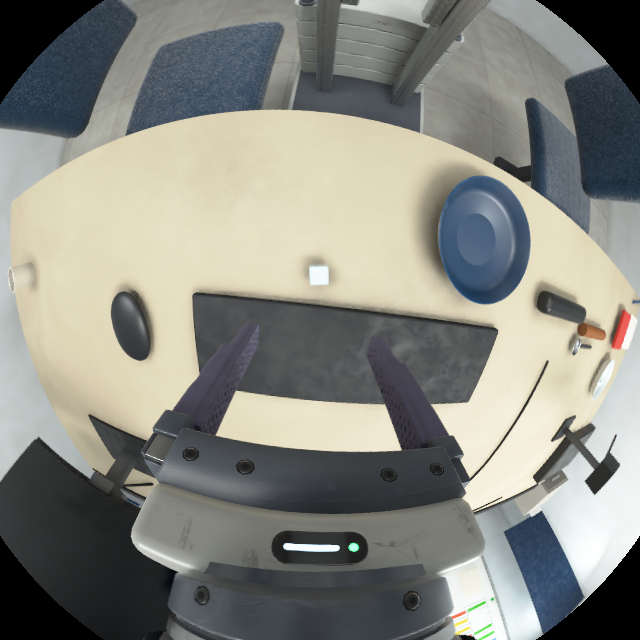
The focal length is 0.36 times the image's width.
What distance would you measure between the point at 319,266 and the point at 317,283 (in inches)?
1.00

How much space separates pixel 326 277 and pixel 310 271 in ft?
0.08

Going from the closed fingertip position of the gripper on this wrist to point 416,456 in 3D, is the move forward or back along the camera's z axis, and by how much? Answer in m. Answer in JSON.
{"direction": "back", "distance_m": 0.112}

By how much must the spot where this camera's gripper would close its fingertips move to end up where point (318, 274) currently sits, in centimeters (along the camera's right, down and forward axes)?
(0.2, -8.2, 16.8)

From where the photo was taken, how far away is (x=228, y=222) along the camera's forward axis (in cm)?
33.1

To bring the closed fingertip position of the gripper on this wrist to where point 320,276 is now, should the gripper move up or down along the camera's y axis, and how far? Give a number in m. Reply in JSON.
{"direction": "up", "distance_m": 0.079}

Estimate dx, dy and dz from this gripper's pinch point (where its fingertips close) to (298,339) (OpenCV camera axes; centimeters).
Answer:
(-3.1, 1.7, 21.5)

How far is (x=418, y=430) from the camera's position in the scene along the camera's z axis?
80mm

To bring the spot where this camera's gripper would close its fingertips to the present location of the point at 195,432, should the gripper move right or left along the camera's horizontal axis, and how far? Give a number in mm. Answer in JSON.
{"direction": "left", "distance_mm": 31}

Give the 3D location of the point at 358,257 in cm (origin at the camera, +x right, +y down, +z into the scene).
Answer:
(6.1, -9.9, 35.5)

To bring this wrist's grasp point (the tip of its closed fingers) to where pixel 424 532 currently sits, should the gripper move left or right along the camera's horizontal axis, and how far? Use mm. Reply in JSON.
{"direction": "right", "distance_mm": 27}

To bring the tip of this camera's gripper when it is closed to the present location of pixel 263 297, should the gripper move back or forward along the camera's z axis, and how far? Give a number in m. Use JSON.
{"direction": "forward", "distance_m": 0.208}

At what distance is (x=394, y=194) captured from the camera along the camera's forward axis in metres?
0.32

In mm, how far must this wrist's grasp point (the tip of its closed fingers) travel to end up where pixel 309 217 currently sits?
238

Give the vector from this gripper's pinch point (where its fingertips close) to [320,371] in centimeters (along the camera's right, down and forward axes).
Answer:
(0.5, 7.6, 23.7)

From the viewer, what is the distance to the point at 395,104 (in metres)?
0.62

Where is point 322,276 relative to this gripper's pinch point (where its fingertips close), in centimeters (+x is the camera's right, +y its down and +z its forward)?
(0.8, -7.9, 16.9)

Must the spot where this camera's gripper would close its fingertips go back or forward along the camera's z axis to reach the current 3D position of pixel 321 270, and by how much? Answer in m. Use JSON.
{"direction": "forward", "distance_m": 0.166}

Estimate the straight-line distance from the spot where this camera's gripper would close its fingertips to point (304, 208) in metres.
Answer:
0.24

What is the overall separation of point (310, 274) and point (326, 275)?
0.92 inches
